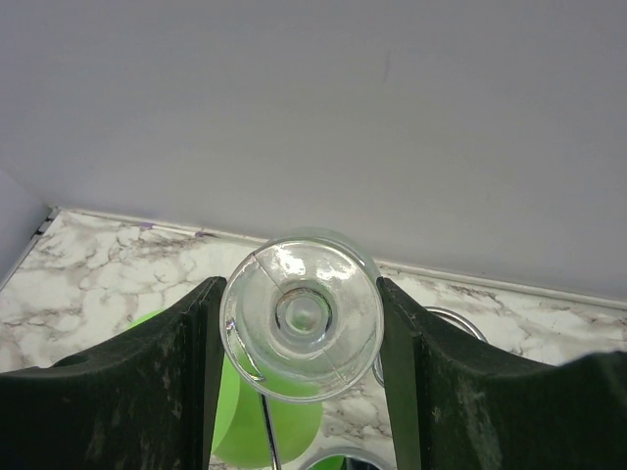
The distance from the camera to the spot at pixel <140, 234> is 66 centimeters.
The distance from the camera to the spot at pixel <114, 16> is 33 centimeters.
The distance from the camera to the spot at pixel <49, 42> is 38 centimeters.
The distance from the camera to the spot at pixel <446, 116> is 33 centimeters.
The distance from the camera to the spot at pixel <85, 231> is 68 centimeters.
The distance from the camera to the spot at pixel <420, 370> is 8 centimeters.
